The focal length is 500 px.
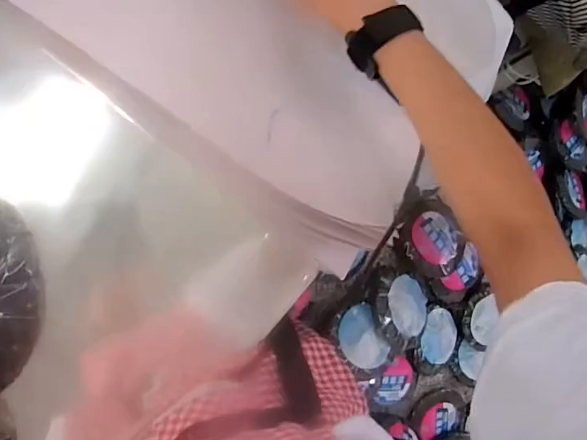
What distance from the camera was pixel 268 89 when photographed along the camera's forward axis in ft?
1.345

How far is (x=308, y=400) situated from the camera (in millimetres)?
399

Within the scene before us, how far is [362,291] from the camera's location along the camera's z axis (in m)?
1.213

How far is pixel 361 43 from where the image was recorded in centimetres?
34.5

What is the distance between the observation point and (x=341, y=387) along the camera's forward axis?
0.449 m

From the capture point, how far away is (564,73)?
0.913 metres

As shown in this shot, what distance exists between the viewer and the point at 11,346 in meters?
0.327

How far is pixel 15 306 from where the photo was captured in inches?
12.88

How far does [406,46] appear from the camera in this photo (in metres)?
0.329

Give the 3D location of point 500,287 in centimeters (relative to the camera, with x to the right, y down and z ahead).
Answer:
(13.3, 4.0, 29.7)
